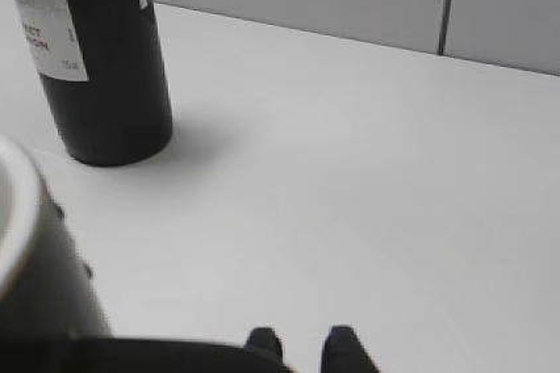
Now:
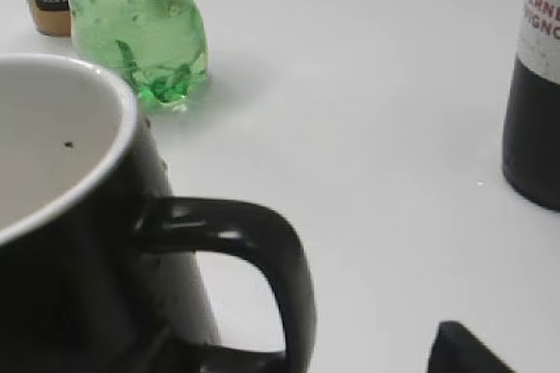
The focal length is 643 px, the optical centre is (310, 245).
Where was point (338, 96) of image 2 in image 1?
out of view
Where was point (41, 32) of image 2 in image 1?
out of view
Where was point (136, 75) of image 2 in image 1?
out of view
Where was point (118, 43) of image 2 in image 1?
out of view
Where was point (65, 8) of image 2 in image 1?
out of view
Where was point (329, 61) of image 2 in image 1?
out of view
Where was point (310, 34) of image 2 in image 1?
out of view
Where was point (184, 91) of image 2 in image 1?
out of view
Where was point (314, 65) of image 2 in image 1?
out of view
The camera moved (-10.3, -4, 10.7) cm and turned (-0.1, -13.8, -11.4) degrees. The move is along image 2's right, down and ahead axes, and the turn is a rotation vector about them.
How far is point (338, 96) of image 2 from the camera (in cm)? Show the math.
Match in image 1: out of view, so can't triangulate
Depth by eye ~ 30.3 cm
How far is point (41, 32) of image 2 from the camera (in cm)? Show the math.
Match in image 1: out of view, so can't triangulate
Depth by eye ~ 38.2 cm
